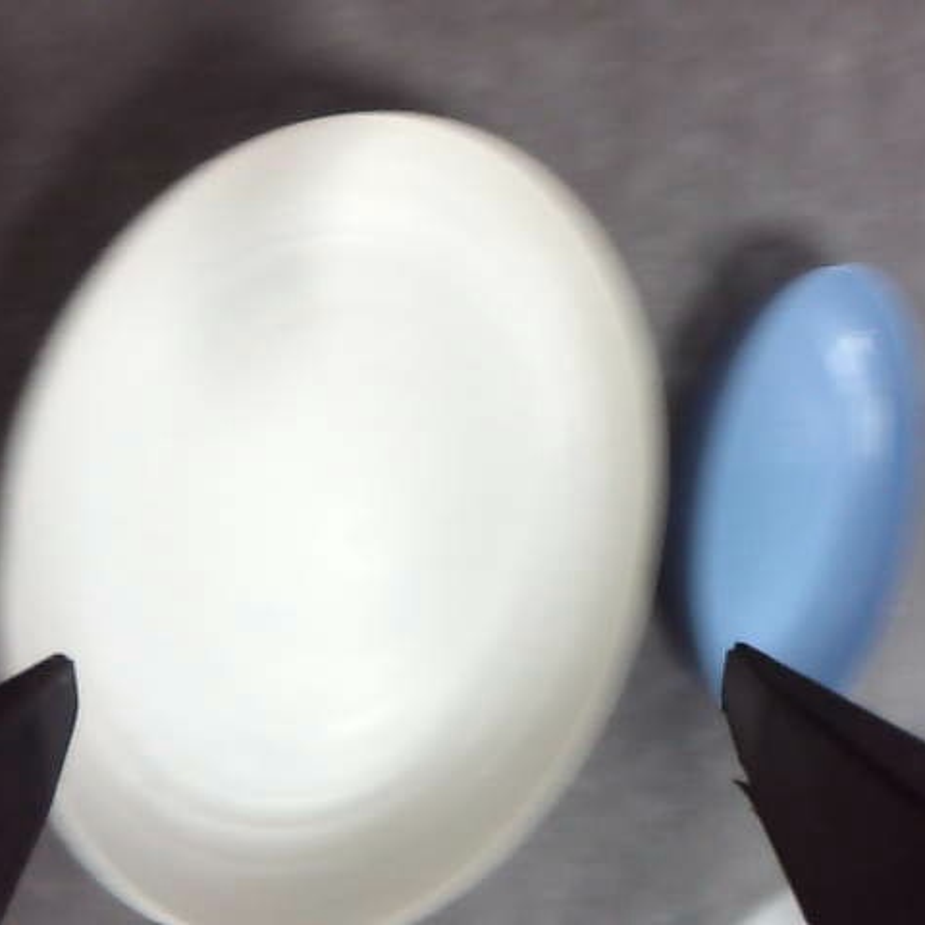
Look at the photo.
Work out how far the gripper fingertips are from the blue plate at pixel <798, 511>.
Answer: 33.5cm.
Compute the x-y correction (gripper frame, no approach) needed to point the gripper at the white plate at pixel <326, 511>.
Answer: Left by 2.2cm, down by 2.3cm.
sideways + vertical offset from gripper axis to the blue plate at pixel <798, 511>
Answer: Right by 18.1cm, down by 9.2cm.
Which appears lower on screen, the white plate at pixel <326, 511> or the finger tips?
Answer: The finger tips.
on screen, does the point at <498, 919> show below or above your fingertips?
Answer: Below.
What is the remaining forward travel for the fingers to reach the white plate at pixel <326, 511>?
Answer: 10.9cm.
